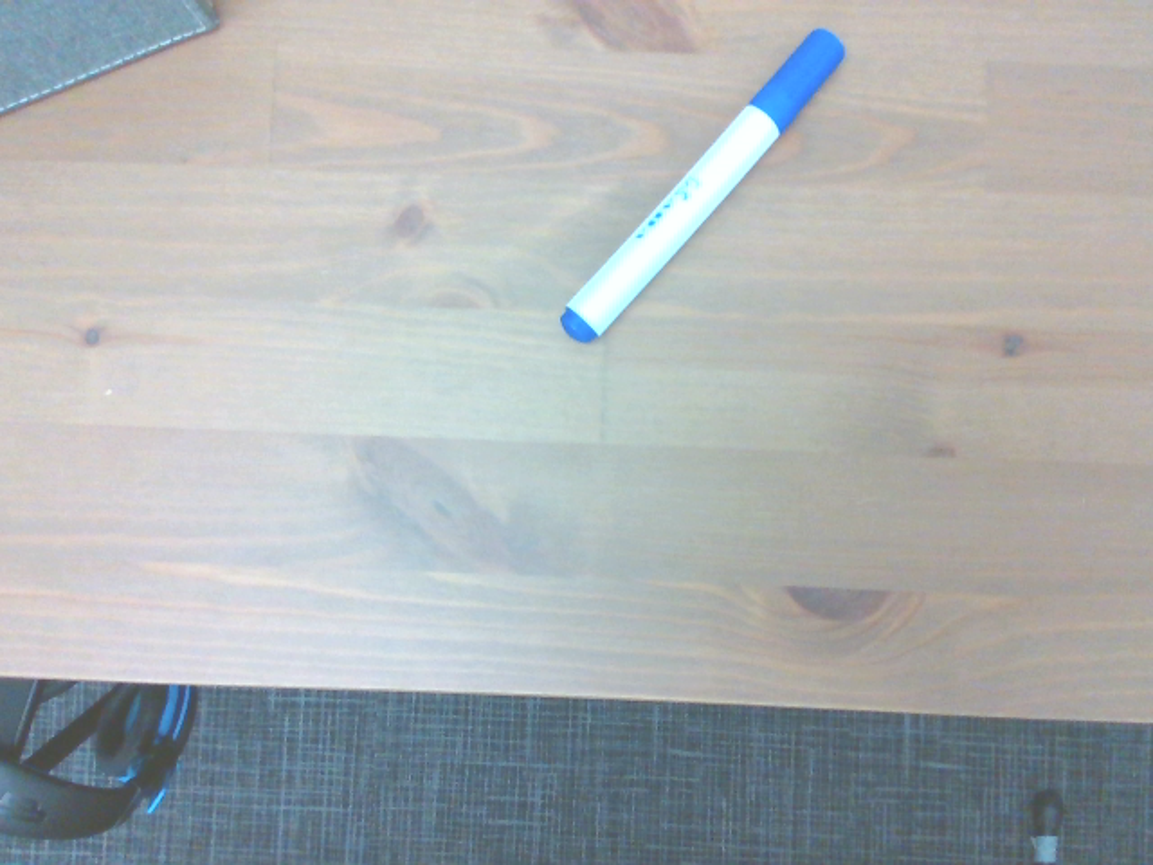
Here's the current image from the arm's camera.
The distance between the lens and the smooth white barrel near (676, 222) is 37.9 centimetres.
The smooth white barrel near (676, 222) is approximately 1.6 centimetres in width.
